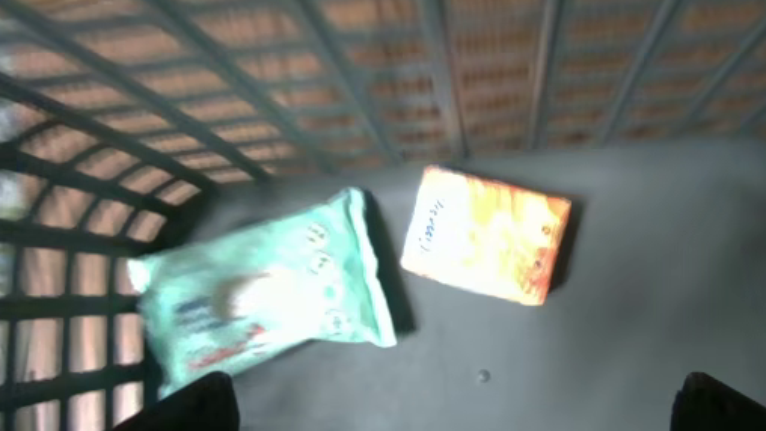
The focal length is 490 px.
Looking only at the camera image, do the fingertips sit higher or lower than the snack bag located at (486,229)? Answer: In the camera image, the fingertips appear lower than the snack bag located at (486,229).
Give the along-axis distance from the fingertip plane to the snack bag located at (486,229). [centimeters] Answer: Approximately 14.2 cm.
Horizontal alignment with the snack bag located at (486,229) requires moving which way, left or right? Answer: I'm going with right.
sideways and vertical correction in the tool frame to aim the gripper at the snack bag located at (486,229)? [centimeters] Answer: Go 1.6 cm to the right and 3.3 cm down.
